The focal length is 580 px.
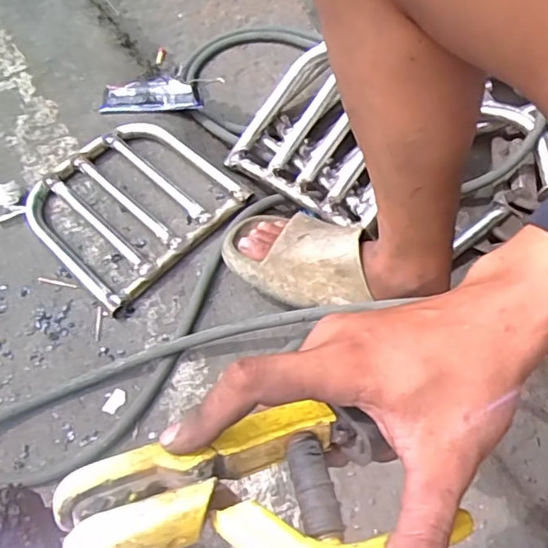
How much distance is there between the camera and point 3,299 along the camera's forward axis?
741mm

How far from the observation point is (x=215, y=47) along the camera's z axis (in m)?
1.018

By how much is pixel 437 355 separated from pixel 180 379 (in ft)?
1.517

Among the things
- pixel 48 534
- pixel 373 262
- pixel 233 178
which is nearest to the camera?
pixel 48 534

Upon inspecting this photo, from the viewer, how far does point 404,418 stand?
24.8cm

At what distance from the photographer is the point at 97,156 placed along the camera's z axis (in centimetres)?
83.1

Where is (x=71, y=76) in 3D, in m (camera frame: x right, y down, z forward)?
(-0.329, -0.323, 0.941)

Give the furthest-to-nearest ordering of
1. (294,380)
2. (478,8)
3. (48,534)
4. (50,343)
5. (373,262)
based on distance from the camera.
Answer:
(50,343)
(373,262)
(48,534)
(478,8)
(294,380)

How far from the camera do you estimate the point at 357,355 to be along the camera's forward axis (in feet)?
0.830

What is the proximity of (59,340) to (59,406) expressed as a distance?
8.5 cm

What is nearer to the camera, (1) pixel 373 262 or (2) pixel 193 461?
(2) pixel 193 461

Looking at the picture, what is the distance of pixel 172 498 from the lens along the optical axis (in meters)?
0.231

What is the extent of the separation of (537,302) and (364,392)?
88mm

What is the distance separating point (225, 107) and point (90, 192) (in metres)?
0.282

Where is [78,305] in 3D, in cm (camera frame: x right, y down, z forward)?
(-24.6, 4.0, 72.7)

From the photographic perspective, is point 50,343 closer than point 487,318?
No

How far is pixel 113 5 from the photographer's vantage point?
111.5 centimetres

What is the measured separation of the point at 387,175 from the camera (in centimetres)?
50.6

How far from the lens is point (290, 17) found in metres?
1.060

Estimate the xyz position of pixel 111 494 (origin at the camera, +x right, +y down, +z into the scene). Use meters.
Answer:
(-0.067, 0.091, 0.239)

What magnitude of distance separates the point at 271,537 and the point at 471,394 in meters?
0.102

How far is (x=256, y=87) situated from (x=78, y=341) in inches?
20.82

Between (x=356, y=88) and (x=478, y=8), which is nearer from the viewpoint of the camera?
(x=478, y=8)
